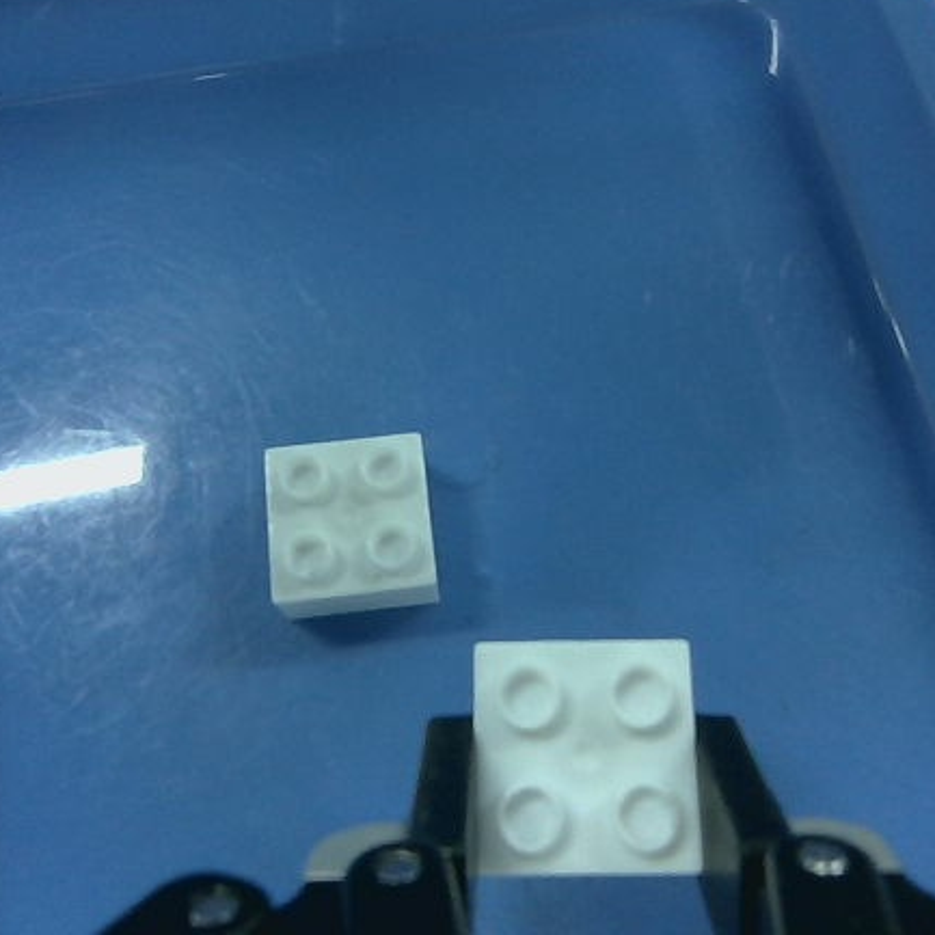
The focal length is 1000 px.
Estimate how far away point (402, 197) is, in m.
0.250
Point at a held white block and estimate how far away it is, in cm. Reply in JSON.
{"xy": [584, 759], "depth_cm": 14.4}
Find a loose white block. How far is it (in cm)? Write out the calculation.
Pixel: (353, 523)
Opposite edges: (269, 535), (430, 518)
Size in the image = √((430 − 269)² + (535 − 518)²) = 162 px
Actual size ≈ 3.2 cm
Depth = focal length × actual size ÷ size in the image = 1000 × 3.2 ÷ 162 = 19.8 cm
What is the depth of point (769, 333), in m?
0.240
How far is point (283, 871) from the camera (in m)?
0.195
